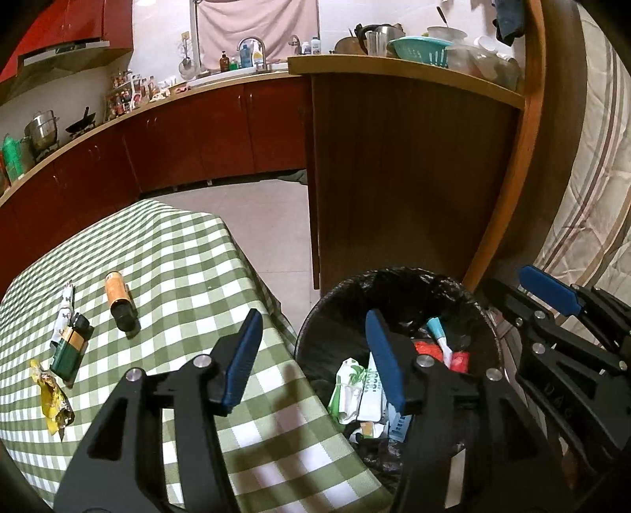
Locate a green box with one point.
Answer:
(69,351)

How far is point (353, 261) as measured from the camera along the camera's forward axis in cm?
72.9

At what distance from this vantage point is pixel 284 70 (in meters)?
1.500

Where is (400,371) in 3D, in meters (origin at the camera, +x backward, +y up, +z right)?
(-0.071, -0.039, 0.029)

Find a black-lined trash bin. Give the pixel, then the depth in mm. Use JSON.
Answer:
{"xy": [312, 328], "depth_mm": 239}

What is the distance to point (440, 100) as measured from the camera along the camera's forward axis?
0.398m

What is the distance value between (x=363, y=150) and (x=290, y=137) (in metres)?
1.169

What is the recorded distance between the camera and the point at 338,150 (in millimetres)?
496

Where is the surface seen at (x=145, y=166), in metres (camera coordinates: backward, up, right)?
(-1.476, 0.695, -1.324)

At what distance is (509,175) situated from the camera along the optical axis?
1.575 ft

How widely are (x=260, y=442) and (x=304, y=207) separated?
4.505ft

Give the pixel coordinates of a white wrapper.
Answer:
[65,308]

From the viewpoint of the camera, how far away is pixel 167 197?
5.413 ft

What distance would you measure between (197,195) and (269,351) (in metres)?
1.771

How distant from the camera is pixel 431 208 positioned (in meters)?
0.599

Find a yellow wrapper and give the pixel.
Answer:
(51, 399)

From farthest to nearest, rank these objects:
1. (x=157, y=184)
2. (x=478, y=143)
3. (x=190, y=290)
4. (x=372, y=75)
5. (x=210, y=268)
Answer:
(x=157, y=184), (x=478, y=143), (x=372, y=75), (x=210, y=268), (x=190, y=290)

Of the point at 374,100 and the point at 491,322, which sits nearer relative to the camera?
the point at 491,322

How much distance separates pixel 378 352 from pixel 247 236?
47.95 inches

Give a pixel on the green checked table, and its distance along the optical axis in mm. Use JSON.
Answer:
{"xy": [178, 257], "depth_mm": 224}

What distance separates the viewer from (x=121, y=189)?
135.5cm

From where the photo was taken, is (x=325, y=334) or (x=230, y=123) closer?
(x=325, y=334)

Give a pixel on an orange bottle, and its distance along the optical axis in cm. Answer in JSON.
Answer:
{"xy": [118, 300], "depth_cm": 15.9}
